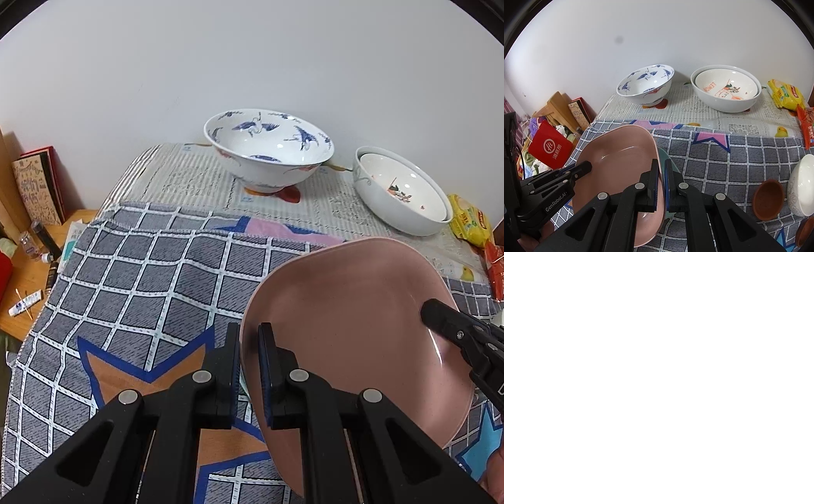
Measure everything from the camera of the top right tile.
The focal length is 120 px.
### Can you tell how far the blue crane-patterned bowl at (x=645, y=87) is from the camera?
Roughly 40.3 centimeters.

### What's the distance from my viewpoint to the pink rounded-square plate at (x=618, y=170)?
Roughly 15.6 centimeters.

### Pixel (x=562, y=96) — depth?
Roughly 57.9 centimeters.

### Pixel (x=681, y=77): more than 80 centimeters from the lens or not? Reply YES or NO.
NO.

